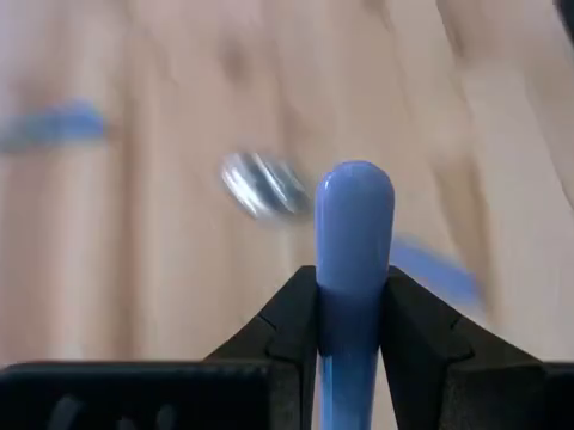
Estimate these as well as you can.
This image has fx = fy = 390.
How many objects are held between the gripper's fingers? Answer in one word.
One
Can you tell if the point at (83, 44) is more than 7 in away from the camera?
Yes.
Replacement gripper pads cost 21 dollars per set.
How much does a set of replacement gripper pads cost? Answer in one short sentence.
A set of replacement gripper pads costs 21 dollars.
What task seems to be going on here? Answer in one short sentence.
The gripper seems to be picking up or moving a blue object with a rounded end above a wooden surface.
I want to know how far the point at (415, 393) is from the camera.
3.0 in.
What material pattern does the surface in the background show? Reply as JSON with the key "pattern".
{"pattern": "wood grain"}
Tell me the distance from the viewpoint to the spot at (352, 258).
3.5 in.
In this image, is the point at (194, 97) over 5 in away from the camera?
Yes.
